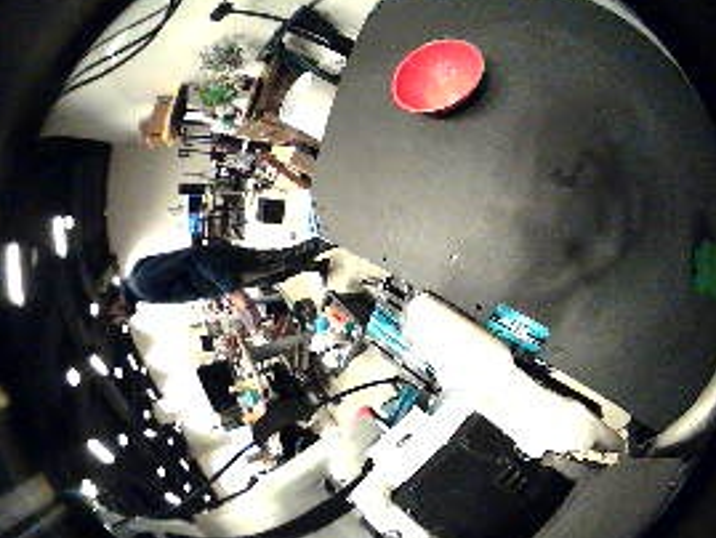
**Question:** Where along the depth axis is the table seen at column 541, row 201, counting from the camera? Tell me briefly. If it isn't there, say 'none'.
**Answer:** Close to 20.8cm.

